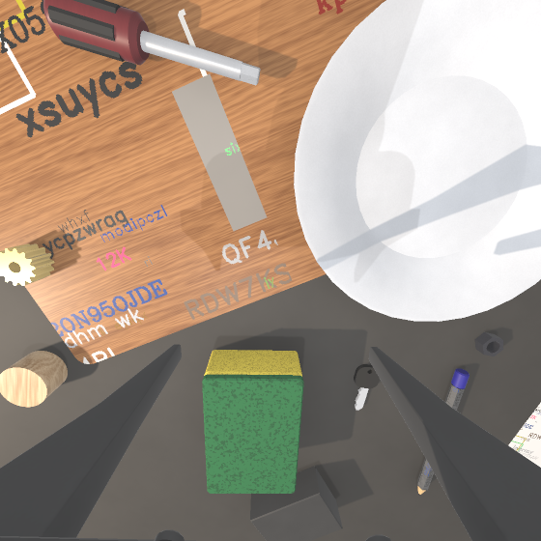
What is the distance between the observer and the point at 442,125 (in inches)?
6.54

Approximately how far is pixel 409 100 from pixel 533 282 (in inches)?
5.87

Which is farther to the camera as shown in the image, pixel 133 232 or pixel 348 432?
pixel 348 432

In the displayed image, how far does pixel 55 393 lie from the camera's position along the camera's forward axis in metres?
0.222

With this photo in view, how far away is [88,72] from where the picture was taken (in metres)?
0.157

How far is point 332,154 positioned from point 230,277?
0.108 meters

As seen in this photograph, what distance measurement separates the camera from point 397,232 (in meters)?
0.184

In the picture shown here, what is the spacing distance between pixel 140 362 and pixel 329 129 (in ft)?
0.726

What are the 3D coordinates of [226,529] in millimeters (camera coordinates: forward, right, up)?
(272, -45, -269)

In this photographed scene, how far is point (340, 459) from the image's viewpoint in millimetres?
250

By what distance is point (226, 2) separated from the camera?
0.150 meters

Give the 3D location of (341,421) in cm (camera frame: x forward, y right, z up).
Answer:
(23.7, 6.4, -13.6)

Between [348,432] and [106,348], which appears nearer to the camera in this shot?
[106,348]

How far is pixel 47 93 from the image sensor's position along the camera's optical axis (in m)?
0.160

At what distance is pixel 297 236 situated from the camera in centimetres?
18.7

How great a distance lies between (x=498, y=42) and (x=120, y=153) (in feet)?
0.766
